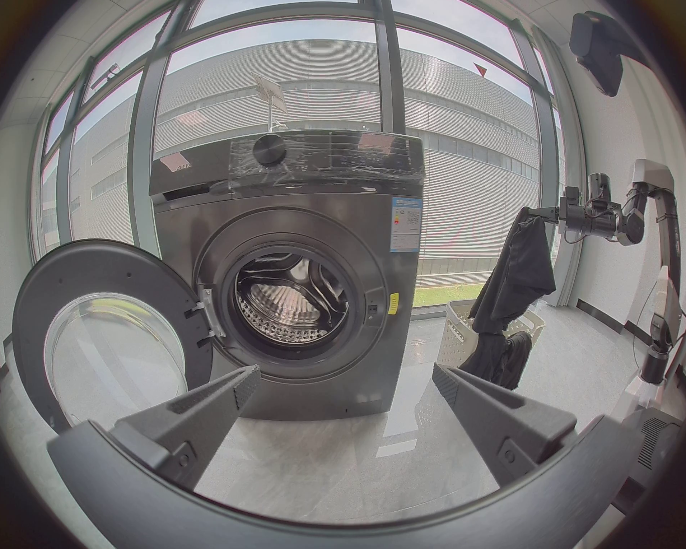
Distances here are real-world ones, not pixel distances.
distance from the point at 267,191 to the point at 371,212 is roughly 7.8 inches
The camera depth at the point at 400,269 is 15.4 inches.
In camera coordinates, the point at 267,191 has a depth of 12.1 inches.
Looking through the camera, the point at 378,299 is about 16.3 inches away.
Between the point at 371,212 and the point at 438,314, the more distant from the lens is the point at 438,314.
